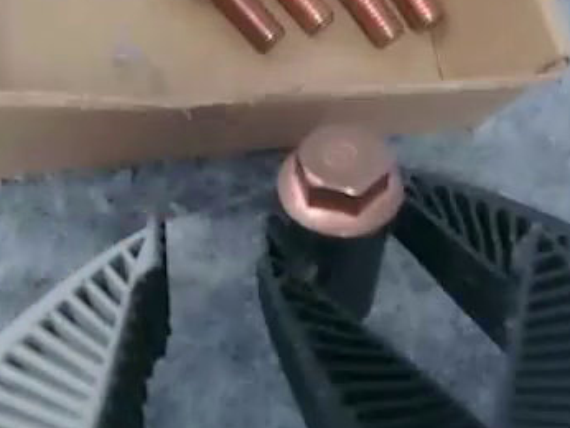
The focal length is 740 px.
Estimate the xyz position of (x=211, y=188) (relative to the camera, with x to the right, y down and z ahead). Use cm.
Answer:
(-1.8, -0.6, 18.6)

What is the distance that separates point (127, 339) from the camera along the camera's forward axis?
10.0 cm

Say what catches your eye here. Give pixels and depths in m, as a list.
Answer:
- sleeve [345, 269]: 0.141 m

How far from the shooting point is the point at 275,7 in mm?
212

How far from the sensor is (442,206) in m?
0.15

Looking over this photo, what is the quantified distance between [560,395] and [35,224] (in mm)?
116

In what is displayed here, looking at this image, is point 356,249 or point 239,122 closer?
point 356,249

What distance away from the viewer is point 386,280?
0.643 feet

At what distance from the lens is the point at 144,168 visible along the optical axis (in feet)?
0.59

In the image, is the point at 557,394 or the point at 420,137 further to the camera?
the point at 420,137

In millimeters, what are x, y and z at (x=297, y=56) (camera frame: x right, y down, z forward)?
(4, -45, 209)

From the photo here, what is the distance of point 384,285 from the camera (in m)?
0.20

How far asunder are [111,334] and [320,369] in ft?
0.12

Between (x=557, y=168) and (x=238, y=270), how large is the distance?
11.0 cm

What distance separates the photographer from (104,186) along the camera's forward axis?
0.17 metres

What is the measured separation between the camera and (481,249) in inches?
5.46

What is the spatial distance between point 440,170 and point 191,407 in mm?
98

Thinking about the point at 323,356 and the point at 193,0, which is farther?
the point at 193,0
